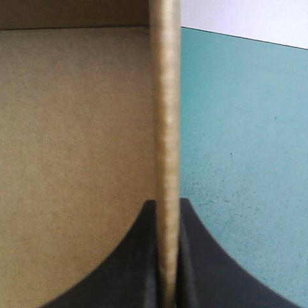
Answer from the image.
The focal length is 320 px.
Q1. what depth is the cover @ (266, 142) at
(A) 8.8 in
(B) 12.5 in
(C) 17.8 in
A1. (C)

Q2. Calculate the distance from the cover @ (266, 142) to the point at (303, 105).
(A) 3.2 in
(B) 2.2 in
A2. (A)

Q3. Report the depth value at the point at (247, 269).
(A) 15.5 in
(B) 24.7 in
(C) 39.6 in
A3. (A)

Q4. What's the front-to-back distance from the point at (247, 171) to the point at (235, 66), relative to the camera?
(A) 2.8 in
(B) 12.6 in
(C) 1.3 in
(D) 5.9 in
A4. (A)

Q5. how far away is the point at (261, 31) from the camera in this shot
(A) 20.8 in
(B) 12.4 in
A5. (A)

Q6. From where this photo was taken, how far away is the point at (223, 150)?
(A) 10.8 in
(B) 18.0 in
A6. (B)

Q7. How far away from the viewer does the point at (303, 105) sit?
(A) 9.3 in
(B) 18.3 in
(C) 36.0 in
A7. (B)

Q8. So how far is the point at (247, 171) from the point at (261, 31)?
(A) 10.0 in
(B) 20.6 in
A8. (A)

